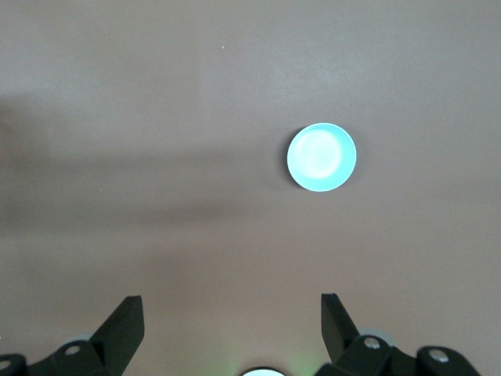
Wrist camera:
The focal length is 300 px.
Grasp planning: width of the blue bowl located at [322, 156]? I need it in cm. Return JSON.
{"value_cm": 12.5}
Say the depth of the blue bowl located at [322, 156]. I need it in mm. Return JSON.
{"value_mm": 568}
